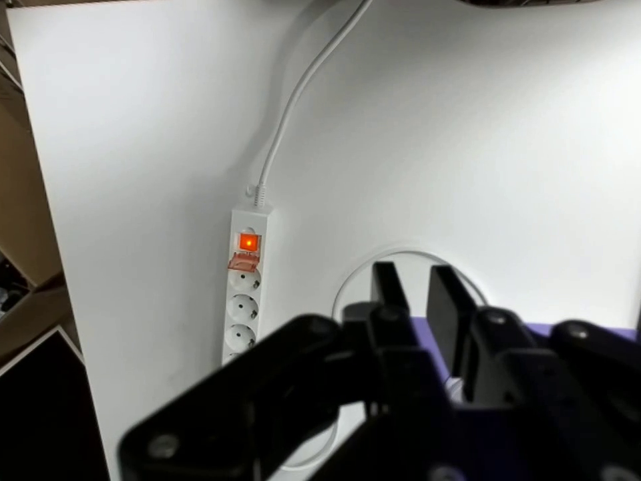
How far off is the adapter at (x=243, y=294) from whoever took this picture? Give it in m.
Maybe 0.615 m.
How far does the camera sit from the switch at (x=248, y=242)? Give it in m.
Around 0.588 m.
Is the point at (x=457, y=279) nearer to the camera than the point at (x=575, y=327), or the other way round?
The point at (x=575, y=327), it seems.
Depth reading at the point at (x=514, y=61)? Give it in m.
About 0.543 m from the camera.
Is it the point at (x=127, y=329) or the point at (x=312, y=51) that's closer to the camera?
The point at (x=312, y=51) is closer to the camera.
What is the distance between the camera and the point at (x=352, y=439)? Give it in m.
Roughly 0.088 m from the viewpoint.
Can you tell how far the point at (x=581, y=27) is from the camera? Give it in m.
Its depth is about 0.528 m.
